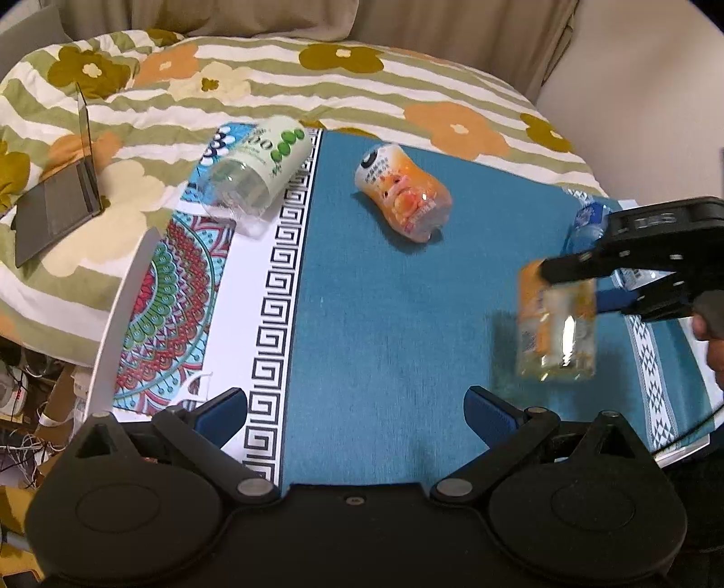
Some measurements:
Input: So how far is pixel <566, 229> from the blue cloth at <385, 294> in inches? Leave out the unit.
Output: 11.3
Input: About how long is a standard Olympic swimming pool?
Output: An Olympic swimming pool is 50 meters long.
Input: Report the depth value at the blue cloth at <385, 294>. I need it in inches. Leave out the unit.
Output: 10.9
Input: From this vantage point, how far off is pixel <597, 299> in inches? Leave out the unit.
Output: 8.3
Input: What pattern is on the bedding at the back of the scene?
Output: Stripes with large flowers
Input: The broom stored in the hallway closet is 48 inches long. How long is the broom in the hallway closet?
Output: 48 inches
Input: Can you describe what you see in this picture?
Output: Your open gripper faces a blue-covered table with several bottles or containers on it, while another gripper on the right holds an orange-and-clear container and a bed with patterned covers sits behind.
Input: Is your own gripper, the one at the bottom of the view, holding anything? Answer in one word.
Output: Nothing
